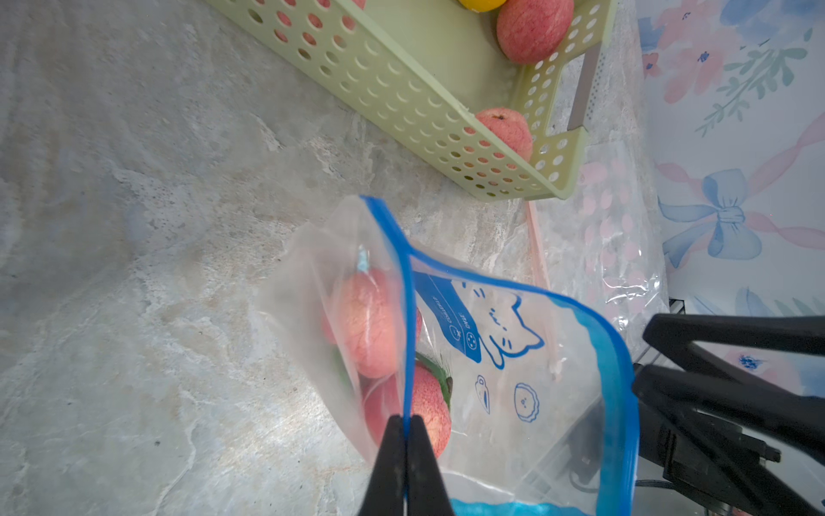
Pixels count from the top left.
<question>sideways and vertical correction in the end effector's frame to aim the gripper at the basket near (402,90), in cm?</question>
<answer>left by 0.3, then up by 9.6</answer>
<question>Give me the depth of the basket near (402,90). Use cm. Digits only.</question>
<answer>17.8</answer>
